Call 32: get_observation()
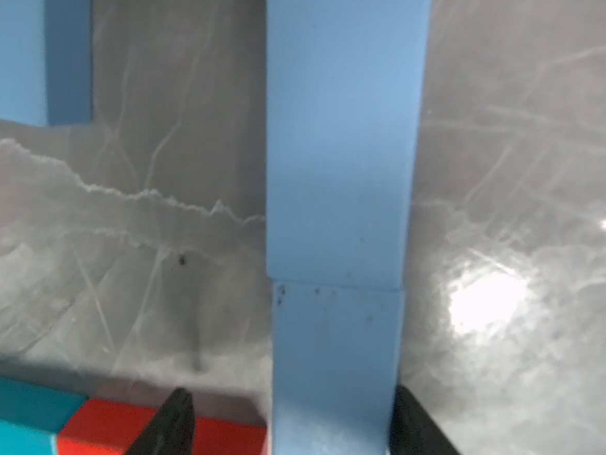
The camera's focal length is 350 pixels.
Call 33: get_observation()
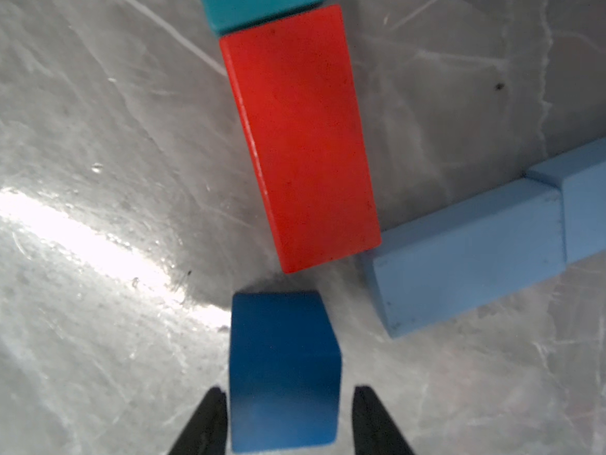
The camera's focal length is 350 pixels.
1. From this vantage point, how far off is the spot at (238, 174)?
10.3 cm
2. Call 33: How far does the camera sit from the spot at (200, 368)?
12.1 cm
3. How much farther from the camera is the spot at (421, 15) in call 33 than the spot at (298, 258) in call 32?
2.6 cm
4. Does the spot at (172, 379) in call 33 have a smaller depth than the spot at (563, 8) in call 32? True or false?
false
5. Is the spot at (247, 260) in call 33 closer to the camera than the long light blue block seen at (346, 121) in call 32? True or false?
false
